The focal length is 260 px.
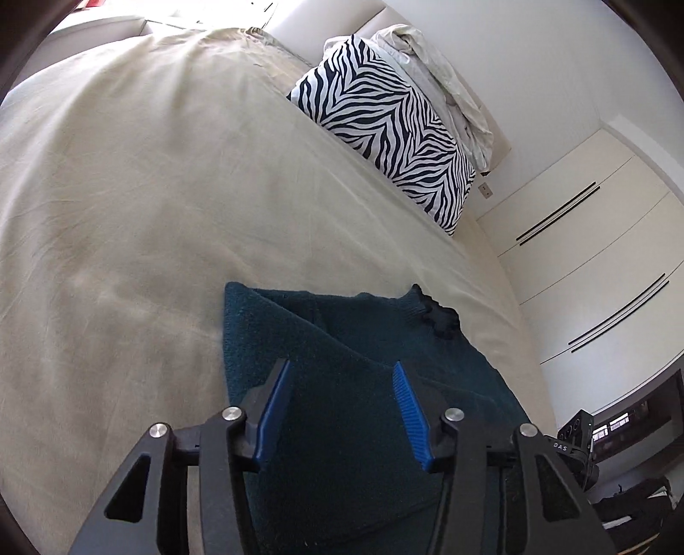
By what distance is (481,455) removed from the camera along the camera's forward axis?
0.055m

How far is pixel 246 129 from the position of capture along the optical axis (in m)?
0.260

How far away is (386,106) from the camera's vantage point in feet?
1.601

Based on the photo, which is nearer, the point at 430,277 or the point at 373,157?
the point at 430,277

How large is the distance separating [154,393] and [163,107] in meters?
0.277

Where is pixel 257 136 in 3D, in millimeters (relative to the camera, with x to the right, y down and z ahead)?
(-104, -193, 267)

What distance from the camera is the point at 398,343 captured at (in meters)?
0.240

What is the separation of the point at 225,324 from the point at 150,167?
140 mm

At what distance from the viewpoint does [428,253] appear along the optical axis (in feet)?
1.485

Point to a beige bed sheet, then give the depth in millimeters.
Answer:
(150, 192), 136 millimeters

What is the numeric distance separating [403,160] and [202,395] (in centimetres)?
62.6

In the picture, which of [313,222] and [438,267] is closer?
[313,222]

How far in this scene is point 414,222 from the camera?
0.487 metres

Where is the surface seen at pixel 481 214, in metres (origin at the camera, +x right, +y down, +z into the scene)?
(1.248, -0.719, 2.046)

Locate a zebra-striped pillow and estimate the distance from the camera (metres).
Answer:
[385,128], 0.512 metres

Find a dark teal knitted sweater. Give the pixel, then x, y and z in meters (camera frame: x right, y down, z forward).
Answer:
(342, 325), at (0.000, 0.023, 0.202)

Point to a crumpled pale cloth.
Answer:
[440, 77]

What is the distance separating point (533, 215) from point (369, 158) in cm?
187.9

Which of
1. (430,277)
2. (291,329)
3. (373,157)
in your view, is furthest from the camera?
(373,157)

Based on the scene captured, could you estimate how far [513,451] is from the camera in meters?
0.057

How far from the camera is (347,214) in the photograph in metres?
0.309
